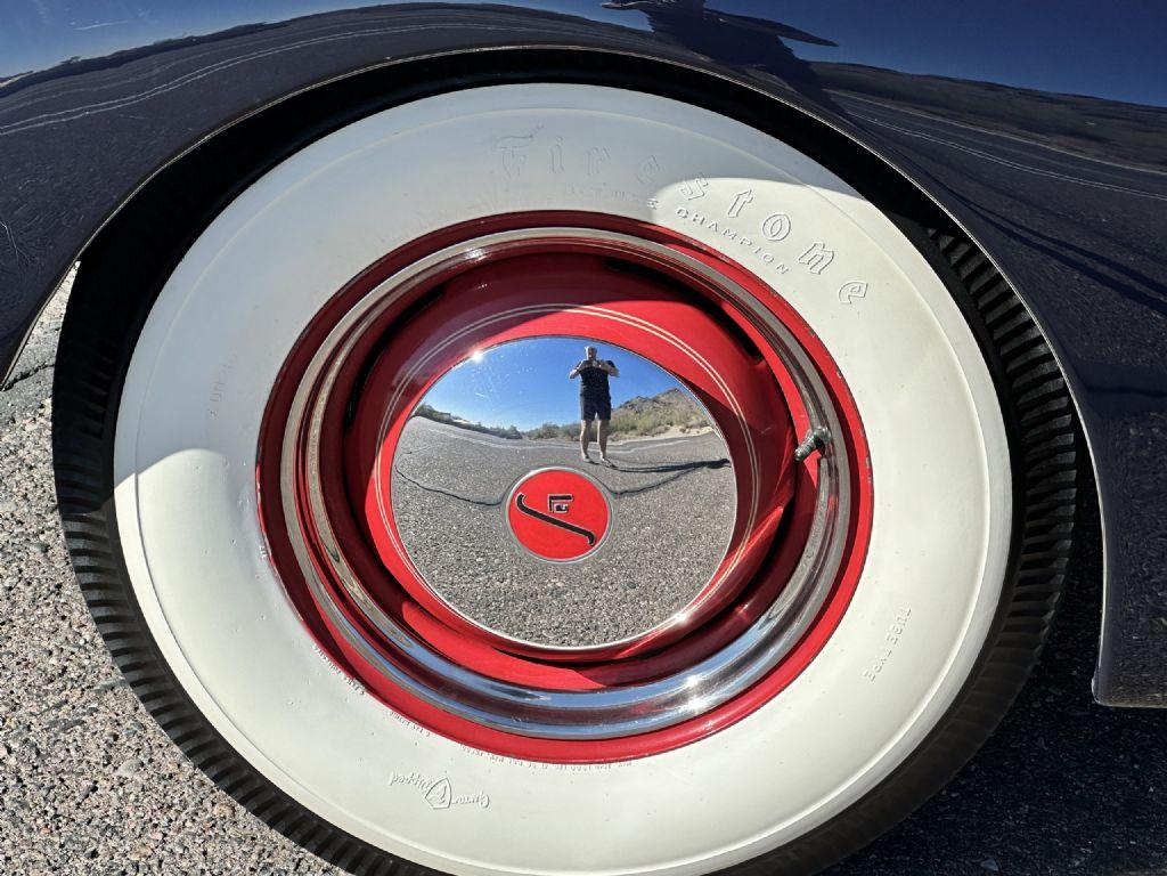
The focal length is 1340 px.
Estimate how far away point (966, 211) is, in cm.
81.3
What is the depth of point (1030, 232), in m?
0.817
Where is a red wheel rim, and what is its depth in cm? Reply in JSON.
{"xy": [500, 326], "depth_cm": 92.3}
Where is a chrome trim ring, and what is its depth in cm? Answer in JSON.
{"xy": [565, 703], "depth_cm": 97.8}
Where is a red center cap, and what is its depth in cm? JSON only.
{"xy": [557, 514], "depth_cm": 92.4}
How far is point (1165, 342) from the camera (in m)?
0.827
